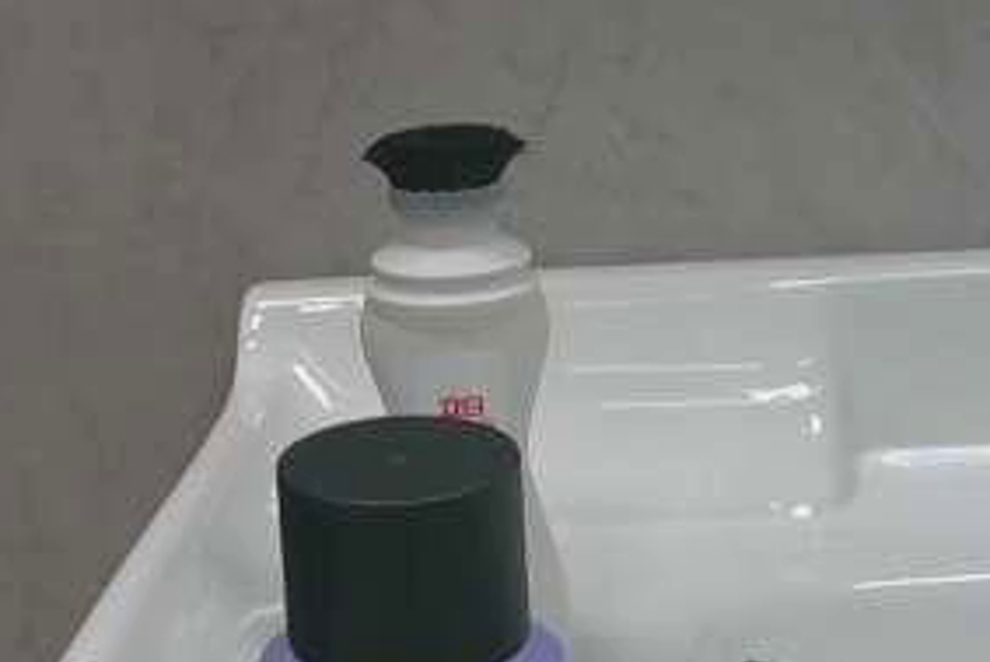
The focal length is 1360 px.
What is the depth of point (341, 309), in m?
0.488
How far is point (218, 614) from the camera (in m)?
0.337
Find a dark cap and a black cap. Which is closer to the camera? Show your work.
Dark cap: at (446, 159), depth ~ 28.7 cm
Black cap: at (407, 635), depth ~ 16.4 cm
Depths: 16.4 < 28.7
Closer: black cap
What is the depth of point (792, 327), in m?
0.463
